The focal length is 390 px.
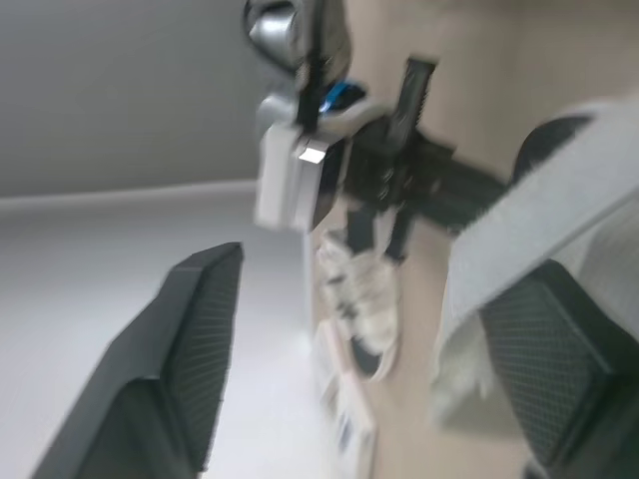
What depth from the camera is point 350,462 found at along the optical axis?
0.506 m

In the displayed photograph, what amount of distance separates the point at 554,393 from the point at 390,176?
0.481 ft

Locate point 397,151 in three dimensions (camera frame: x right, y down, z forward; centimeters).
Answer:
(3.9, -4.4, 19.9)

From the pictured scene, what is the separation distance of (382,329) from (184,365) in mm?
328

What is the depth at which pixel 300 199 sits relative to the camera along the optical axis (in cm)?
18.0

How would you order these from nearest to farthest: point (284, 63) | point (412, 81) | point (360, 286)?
point (412, 81)
point (284, 63)
point (360, 286)

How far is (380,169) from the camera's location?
0.666 ft

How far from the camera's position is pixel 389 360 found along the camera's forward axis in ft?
1.248

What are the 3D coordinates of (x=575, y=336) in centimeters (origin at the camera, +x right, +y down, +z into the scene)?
(4.1, 1.6, 6.3)

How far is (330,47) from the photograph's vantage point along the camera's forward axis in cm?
19.9

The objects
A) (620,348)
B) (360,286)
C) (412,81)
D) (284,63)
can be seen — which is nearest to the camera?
(620,348)

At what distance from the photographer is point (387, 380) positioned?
0.421 m

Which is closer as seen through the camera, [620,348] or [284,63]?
[620,348]

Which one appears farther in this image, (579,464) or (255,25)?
(255,25)

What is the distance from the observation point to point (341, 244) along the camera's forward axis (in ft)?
1.381

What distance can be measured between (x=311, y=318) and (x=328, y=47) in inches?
26.26

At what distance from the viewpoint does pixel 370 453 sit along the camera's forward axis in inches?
18.73

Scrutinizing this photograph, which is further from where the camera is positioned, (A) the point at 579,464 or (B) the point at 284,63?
(B) the point at 284,63

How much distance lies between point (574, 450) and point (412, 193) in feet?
0.521

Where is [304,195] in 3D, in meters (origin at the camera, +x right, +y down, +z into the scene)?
(-0.008, -0.020, 0.178)

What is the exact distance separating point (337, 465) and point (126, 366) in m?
0.594

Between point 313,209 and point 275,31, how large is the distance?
0.431 ft

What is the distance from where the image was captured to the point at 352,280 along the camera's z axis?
0.366 m
